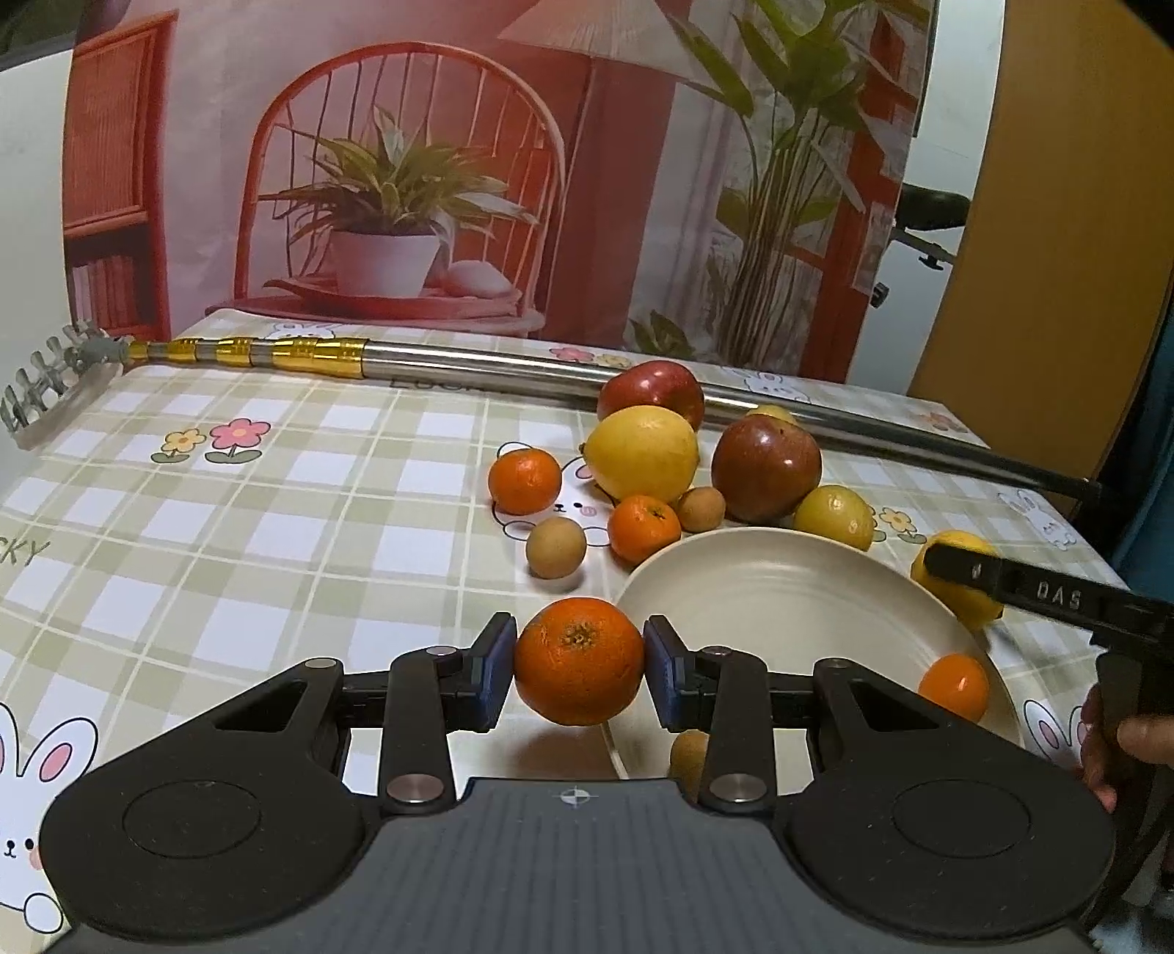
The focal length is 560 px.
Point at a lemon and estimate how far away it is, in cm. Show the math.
Position in the image: (642, 448)
Opposite edges: (582, 451), (699, 454)
Span in the image = sqrt((699 - 582)^2 + (454 - 451)^2) = 117 px
Physical span: about 6.2 cm
Depth = focal length * physical span / span in the image = 560 * 6.2 / 117 = 29.7 cm
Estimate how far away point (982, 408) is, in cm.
57.0
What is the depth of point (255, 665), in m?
0.176
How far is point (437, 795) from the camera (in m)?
0.060
